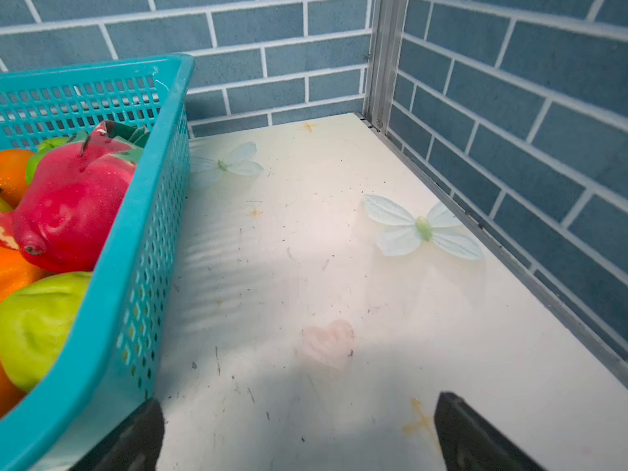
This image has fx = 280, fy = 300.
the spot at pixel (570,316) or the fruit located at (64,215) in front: fruit located at (64,215)
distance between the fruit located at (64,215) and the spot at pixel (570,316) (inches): 15.0
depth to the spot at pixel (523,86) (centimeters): 26.4
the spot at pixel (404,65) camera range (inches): 16.7
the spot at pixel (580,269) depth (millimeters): 245
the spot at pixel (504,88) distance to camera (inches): 11.1
